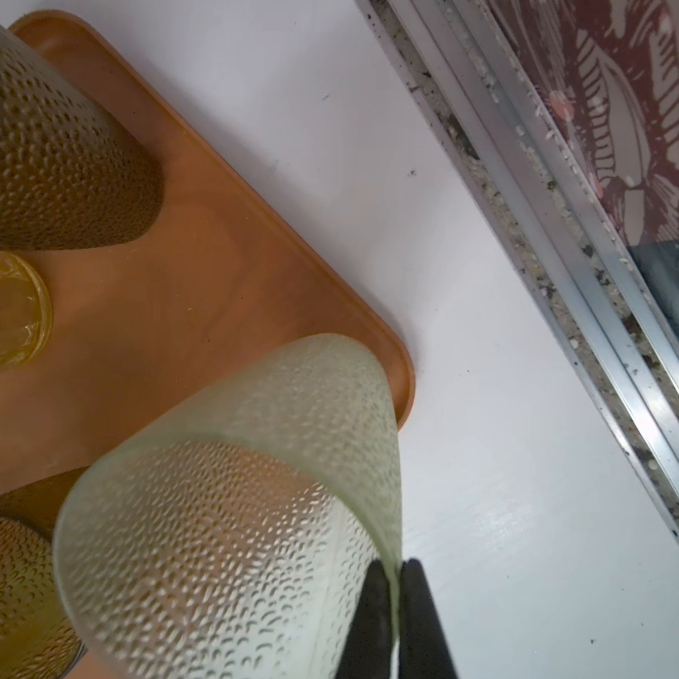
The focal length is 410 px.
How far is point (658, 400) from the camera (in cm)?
25.9
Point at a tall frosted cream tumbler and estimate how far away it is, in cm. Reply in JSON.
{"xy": [218, 625], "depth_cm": 11.0}
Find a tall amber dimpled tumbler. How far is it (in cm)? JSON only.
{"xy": [50, 190], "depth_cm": 14.1}
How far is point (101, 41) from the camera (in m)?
0.200
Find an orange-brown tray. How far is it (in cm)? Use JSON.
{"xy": [170, 307], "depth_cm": 21.9}
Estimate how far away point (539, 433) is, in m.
0.218
